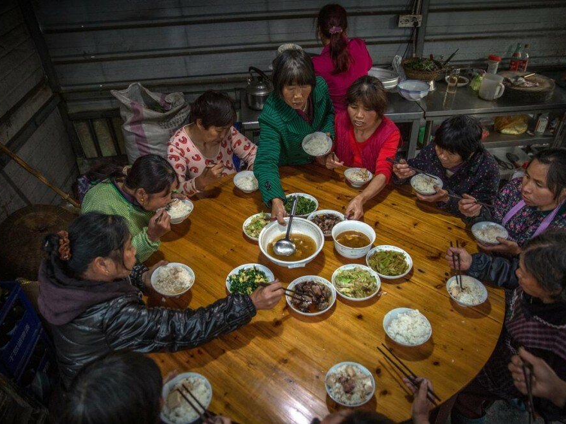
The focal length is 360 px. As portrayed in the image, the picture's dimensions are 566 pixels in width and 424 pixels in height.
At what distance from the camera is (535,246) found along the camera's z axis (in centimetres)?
210

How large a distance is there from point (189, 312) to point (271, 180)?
142 cm

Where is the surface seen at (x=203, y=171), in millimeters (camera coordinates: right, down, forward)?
(-800, -413, 3651)

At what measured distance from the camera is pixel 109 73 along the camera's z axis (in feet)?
19.9

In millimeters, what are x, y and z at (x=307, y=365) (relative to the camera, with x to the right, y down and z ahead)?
(143, 884, 2062)

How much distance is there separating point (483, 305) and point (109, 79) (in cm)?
635

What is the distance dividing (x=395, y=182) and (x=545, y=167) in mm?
1223

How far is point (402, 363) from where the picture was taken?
2036mm

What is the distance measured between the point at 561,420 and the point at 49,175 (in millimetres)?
6690

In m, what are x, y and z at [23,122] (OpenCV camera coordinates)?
(-3.61, -1.25, 5.09)

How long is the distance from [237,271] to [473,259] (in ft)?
5.50

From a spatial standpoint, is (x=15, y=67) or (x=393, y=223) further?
(x=15, y=67)

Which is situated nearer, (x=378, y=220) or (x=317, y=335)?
(x=317, y=335)

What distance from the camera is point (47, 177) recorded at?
18.5 feet

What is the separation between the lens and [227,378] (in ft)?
6.64

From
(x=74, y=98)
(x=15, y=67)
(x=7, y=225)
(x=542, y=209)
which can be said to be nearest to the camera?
(x=542, y=209)

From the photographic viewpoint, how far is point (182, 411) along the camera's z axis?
6.10ft

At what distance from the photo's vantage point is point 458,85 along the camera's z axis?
583cm

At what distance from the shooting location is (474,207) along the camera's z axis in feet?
9.70

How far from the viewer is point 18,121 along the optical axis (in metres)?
4.96

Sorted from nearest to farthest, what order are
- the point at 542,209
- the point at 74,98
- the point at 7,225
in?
the point at 542,209, the point at 7,225, the point at 74,98

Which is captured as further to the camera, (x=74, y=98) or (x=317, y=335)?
(x=74, y=98)

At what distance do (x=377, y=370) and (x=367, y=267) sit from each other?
0.73 m
